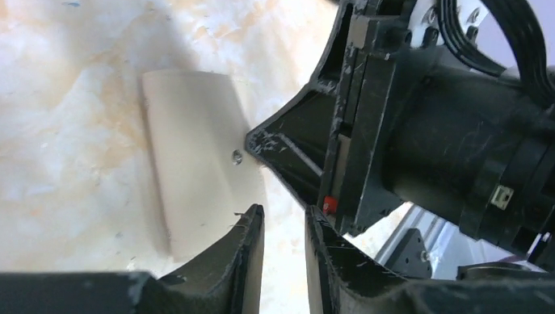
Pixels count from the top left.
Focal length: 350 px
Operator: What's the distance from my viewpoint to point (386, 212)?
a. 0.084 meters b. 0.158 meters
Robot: b. 0.158 meters
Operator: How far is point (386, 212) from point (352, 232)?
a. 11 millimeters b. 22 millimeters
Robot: b. 22 millimeters
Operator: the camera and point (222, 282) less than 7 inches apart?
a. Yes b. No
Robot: a. Yes
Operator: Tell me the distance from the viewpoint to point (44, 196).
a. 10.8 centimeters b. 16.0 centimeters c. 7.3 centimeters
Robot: b. 16.0 centimeters
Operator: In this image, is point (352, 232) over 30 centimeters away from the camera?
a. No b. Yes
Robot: a. No
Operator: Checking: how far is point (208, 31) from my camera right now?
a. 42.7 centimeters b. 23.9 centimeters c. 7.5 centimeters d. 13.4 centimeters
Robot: b. 23.9 centimeters
